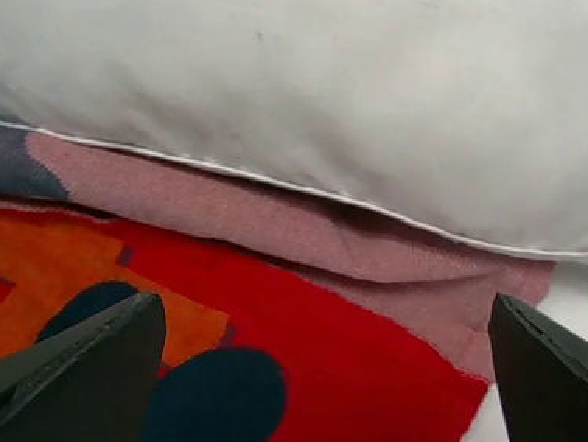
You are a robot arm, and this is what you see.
Estimate how far from the lens the plump white pillow seen at (399, 13) is. Report lengths in cm.
=> The z-distance from the camera to the plump white pillow seen at (399, 13) is 20.9 cm.
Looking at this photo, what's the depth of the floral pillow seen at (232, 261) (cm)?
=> I can't spot any floral pillow.
Measure the straight-line distance from pixel (514, 31) to pixel (377, 50). Report lengths in cm.
=> Going straight from pixel (514, 31) to pixel (377, 50) covers 4.8 cm.
